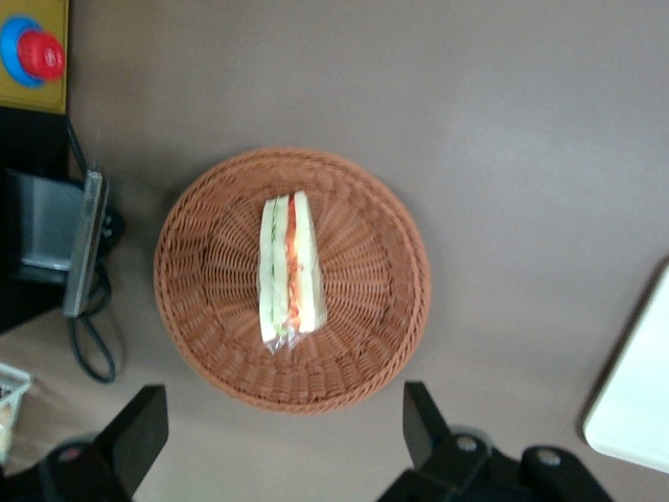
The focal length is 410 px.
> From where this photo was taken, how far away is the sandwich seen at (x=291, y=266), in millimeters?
Roughly 380 millimeters
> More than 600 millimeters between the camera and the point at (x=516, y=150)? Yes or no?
No
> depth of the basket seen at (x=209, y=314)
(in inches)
Roughly 19.1 inches
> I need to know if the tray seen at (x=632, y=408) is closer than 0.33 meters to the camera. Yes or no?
No
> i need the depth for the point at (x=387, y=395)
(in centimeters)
Roughly 50.7 centimeters
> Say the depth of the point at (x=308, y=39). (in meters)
Roughly 0.415 meters
